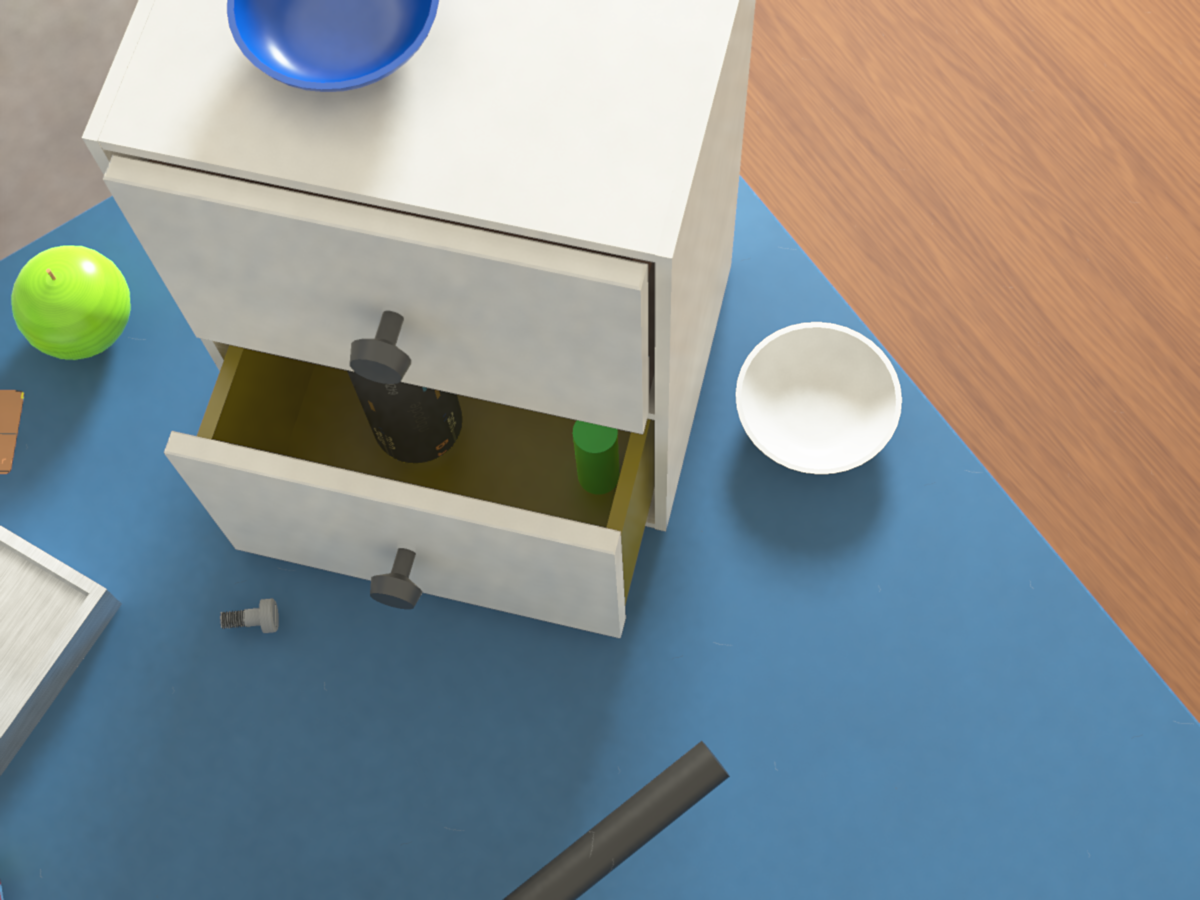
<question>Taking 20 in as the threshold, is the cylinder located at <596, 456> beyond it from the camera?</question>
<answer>Yes.</answer>
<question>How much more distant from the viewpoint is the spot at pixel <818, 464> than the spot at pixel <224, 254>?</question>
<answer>9.3 in.</answer>
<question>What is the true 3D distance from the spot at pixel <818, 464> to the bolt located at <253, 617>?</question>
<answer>13.1 in.</answer>
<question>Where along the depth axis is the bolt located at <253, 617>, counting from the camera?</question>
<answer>37.0 in.</answer>
